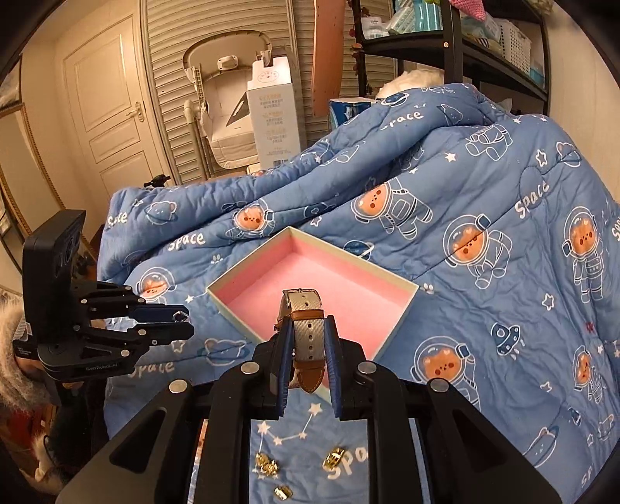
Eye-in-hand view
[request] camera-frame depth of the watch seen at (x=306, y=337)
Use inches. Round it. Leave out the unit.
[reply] 5
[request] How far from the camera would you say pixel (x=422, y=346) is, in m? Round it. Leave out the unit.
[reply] 0.24
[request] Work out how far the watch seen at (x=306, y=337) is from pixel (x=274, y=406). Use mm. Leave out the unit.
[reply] 58
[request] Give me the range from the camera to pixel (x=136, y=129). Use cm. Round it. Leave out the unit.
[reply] 138
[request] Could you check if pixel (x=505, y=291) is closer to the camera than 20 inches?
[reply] yes
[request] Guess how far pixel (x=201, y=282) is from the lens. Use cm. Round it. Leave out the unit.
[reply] 33
